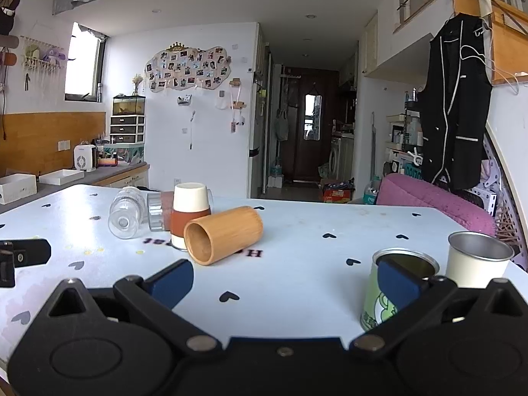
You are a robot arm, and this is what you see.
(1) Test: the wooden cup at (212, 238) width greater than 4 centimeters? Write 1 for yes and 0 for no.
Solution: 1
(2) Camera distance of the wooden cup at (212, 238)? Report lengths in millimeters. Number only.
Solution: 373
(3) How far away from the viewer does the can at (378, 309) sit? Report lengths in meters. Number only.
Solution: 0.25
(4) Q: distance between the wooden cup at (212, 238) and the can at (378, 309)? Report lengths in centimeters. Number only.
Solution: 23
